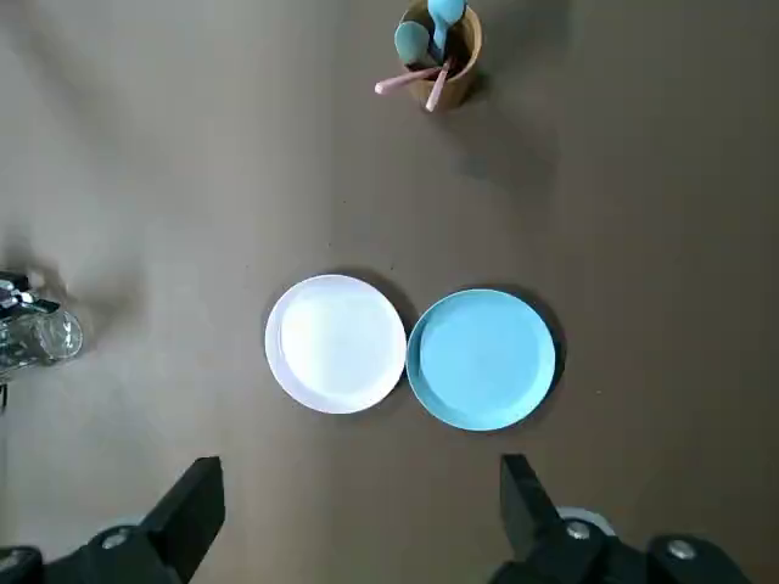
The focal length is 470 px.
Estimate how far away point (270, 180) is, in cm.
59.4
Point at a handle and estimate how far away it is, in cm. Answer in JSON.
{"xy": [391, 84], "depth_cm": 38.3}
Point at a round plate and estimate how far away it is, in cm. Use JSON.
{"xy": [334, 333], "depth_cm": 61.5}
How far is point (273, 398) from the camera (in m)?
0.644
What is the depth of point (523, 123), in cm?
55.0
